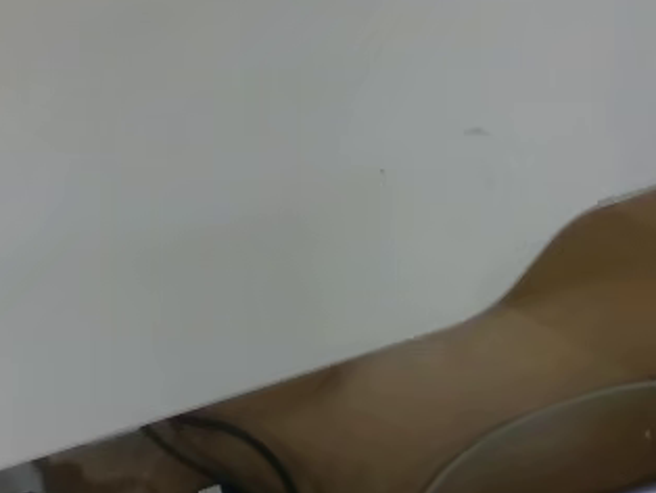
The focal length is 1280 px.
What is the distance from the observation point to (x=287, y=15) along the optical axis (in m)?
0.439

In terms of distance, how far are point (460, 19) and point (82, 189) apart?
14.0 cm

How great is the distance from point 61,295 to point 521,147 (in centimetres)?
16.3

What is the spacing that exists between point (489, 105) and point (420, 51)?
0.030 meters

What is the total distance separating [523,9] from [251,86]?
0.096 meters

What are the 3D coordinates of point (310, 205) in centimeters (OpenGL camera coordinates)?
(-0.6, 1.4, -43.4)

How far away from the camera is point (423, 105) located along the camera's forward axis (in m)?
0.436

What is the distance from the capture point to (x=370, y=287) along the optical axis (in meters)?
0.432

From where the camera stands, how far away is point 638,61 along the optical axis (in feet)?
1.436

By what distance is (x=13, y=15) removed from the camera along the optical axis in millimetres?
439

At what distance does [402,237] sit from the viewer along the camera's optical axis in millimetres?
433

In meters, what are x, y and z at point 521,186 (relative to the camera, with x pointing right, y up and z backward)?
(0.066, 0.020, -0.434)

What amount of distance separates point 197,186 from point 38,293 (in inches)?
2.51

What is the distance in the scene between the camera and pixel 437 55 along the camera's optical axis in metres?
0.438

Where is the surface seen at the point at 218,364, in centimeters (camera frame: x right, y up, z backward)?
(-3.7, -4.0, -42.9)

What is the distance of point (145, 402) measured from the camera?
0.428 metres

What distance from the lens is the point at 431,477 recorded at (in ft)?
2.854

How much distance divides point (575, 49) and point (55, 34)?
175 millimetres
